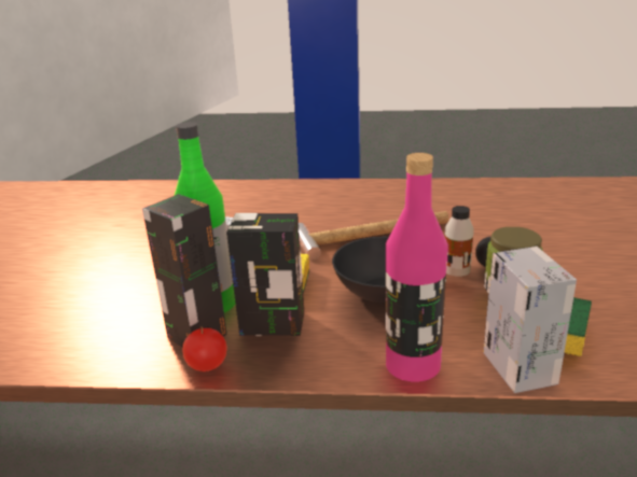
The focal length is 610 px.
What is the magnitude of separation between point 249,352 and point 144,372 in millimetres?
147

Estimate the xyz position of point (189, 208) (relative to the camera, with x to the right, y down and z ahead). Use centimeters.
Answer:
(-17.3, -4.0, 81.5)

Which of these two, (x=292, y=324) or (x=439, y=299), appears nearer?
(x=439, y=299)

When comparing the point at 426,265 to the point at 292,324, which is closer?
the point at 426,265

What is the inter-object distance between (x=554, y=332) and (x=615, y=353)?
0.526 ft

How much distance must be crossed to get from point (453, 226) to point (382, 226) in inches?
7.81

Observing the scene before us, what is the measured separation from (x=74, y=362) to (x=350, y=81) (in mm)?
2246

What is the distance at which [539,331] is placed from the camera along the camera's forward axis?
73.8 centimetres

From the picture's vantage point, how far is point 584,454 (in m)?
1.799

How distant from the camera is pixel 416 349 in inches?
30.79

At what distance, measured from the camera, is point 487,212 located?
1.268 metres

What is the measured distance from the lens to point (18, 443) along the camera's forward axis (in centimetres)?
195.6

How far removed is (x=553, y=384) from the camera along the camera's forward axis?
0.786 m

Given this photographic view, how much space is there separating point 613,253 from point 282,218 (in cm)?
62.6

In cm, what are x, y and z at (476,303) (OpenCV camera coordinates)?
(25.3, 10.3, 96.7)

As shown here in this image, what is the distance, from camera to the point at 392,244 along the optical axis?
74.1 centimetres

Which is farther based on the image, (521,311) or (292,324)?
(292,324)

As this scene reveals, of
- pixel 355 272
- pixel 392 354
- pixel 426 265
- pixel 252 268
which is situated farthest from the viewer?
pixel 355 272

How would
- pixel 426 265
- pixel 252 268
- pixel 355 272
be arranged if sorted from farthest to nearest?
1. pixel 355 272
2. pixel 252 268
3. pixel 426 265

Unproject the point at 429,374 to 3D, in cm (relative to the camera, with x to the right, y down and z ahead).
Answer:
(14.8, 18.1, 80.5)

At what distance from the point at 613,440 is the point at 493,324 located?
132.9 cm

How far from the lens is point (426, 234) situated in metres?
0.721

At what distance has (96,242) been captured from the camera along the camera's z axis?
4.014 ft
